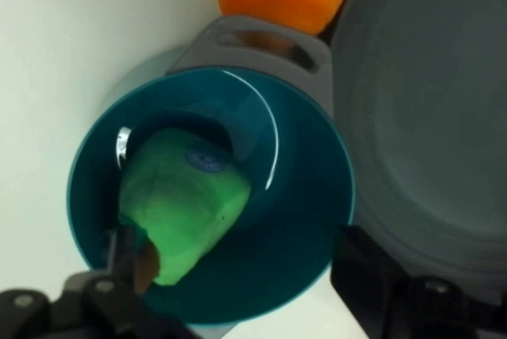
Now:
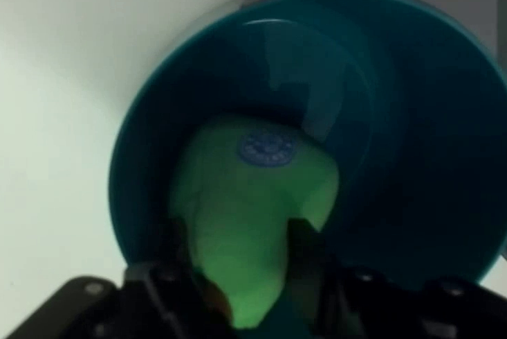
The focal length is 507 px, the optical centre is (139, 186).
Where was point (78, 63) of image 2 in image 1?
[49, 86]
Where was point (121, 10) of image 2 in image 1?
[85, 47]
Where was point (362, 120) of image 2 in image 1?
[267, 147]
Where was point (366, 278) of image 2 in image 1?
on the gripper
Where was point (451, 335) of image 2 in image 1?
on the gripper
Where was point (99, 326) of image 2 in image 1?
on the gripper
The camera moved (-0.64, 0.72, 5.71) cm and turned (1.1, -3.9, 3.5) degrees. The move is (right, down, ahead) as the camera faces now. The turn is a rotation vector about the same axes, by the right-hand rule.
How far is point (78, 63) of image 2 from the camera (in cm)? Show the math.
Match in image 1: (49, 86)
Lens distortion: small
Without the rotation = (49, 86) rotated by (-1.1, 3.9, -3.5) degrees = (79, 102)
Disparity in y = 102 - 63 = 39 px
Pixels from centre = 102 - 186 = -84 px
Depth = (focal length * move down - pixels from centre * move ahead) / disparity = (507 * 0.72 - (-84) * 5.71) / 39 = (365.04 - (-479.64)) / 39 = 844.68 / 39 = 21.7 cm
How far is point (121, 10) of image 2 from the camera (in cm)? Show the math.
Match in image 1: (85, 47)
Lens distortion: small
Without the rotation = (85, 47) rotated by (-1.1, 3.9, -3.5) degrees = (112, 61)
Disparity in y = 61 - 10 = 51 px
Pixels from centre = 61 - 186 = -125 px
Depth = (focal length * move down - pixels from centre * move ahead) / disparity = (507 * 0.72 - (-125) * 5.71) / 51 = (365.04 - (-713.75)) / 51 = 1078.79 / 51 = 21.2 cm
